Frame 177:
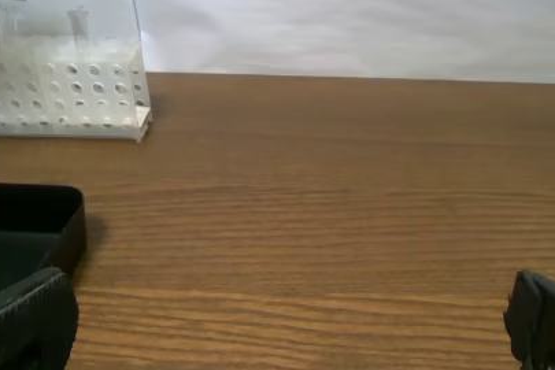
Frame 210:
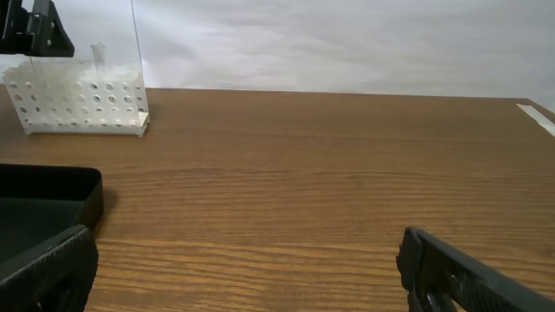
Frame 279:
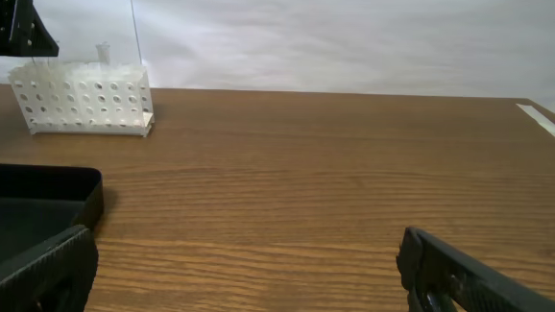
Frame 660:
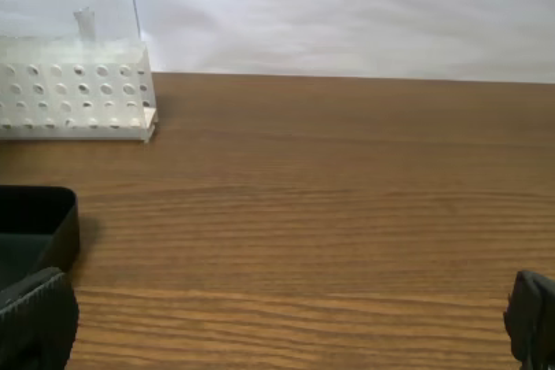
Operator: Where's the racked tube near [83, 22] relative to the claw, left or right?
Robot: left
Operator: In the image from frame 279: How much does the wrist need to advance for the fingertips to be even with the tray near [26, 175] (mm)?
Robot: approximately 176mm
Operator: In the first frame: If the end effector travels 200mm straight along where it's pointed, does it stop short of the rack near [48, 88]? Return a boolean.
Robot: true
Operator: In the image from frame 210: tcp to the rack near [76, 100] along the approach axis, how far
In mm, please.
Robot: approximately 321mm
